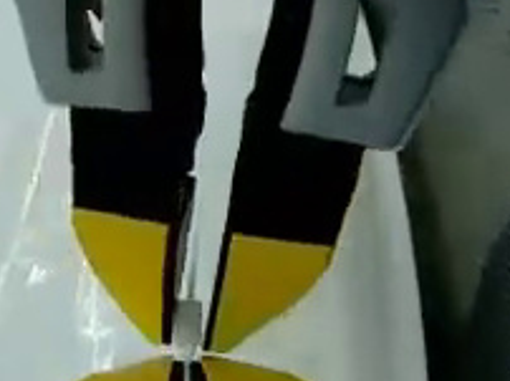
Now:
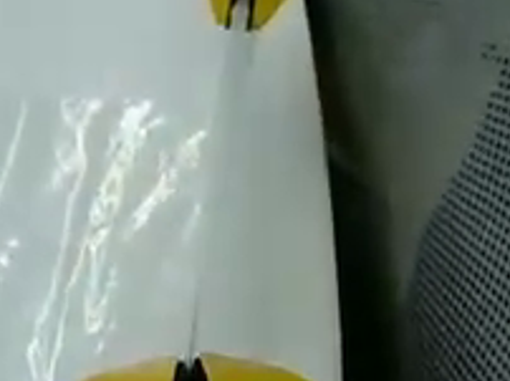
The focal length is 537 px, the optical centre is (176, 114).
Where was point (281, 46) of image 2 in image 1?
hidden
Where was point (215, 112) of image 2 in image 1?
hidden
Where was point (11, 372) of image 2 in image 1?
out of view
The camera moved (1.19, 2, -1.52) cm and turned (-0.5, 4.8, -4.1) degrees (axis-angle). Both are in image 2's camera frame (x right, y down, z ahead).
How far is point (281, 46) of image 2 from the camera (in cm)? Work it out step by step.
Same point in image 1: hidden, so can't triangulate
Estimated depth ≈ 27.2 cm
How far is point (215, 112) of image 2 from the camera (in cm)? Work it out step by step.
Same point in image 1: hidden, so can't triangulate
Estimated depth ≈ 26.0 cm
